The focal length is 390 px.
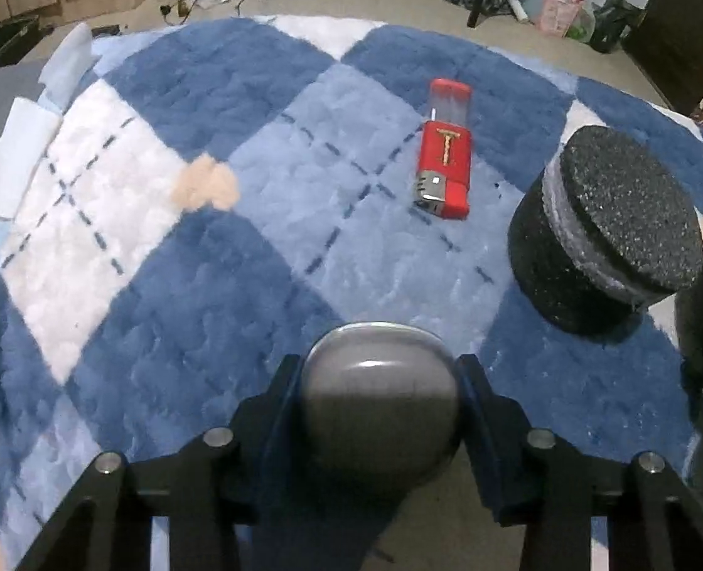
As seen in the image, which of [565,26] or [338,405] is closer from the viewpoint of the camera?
[338,405]

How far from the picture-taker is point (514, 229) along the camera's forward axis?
139 millimetres

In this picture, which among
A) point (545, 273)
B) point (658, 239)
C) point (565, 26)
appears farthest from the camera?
point (565, 26)

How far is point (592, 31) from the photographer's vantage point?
122.1cm

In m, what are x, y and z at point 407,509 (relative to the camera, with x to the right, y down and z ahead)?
(0.017, 0.072, 0.108)

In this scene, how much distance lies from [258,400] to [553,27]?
1856mm

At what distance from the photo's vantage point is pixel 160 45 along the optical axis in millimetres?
182

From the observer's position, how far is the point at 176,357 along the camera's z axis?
0.119m

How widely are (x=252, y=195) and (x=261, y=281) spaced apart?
0.037 metres

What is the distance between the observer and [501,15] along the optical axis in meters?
1.266

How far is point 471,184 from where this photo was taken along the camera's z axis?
154 mm

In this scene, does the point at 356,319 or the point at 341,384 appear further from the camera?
the point at 356,319

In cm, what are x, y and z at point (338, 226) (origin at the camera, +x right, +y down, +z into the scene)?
(-0.5, -2.2, 14.1)

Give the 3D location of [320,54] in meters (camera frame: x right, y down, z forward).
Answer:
(-0.019, -0.125, 0.183)

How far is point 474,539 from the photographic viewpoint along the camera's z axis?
0.342ft

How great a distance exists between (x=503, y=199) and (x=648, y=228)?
6.7 cm

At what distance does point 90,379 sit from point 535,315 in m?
0.165

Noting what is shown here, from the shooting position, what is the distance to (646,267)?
90 mm

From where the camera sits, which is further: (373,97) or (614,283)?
(373,97)

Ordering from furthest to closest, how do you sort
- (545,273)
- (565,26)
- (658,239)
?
1. (565,26)
2. (545,273)
3. (658,239)

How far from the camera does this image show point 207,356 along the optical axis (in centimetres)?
12.1

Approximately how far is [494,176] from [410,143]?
4.0 centimetres

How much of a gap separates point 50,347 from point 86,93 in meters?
0.145
